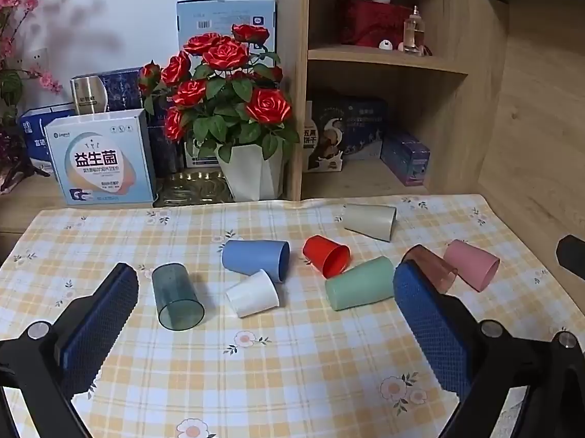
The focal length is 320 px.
Question: Judging by the image, which way, down or up, should the boxed product at (x=101, y=154) go to reach the red cup at (x=330, y=256)?
Answer: Down.

Question: Keeping the blue cup at (x=244, y=256) where it is, which way must the pink cup at (x=475, y=266) be moved to reach it, right or left?
Answer: Left.

Question: The red cup at (x=330, y=256) is where the pink cup at (x=475, y=266) has to end up. Which way does it move, left or right?
Answer: Left.

